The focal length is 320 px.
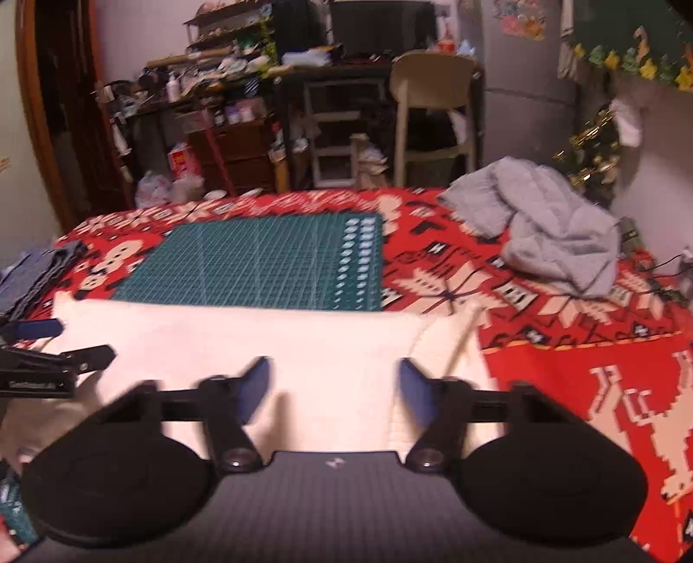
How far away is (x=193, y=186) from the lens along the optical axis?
5.614ft

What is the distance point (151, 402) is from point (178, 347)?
0.534ft

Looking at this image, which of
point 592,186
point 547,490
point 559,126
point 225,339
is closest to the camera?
point 547,490

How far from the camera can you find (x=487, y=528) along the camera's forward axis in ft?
0.118

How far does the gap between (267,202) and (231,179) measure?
4.562 ft

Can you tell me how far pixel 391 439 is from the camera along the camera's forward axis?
151 millimetres

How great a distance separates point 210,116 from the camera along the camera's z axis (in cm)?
154.3

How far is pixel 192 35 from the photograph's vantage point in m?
1.450

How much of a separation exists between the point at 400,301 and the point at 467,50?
1.463 m

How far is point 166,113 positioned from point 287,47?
1.172 meters

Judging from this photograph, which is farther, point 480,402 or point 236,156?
point 236,156

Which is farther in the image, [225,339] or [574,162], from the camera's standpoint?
[574,162]

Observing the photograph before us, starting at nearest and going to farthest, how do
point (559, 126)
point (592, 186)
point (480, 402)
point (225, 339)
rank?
point (480, 402) → point (225, 339) → point (592, 186) → point (559, 126)

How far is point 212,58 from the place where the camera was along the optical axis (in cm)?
147.1

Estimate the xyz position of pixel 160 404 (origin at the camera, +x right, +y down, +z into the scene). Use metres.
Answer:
(-0.047, 0.032, 0.074)

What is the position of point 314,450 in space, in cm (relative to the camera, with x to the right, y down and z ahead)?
(-1.0, 8.5, 15.0)

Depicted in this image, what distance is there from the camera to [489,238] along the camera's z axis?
32.5cm

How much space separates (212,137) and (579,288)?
69.10 inches

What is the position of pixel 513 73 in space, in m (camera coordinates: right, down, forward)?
(0.787, -0.926, 1.016)

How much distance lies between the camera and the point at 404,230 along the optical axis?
1.171 feet

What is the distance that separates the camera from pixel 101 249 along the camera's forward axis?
1.355 feet

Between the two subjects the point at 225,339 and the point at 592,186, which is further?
the point at 592,186

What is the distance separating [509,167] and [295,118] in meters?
1.489
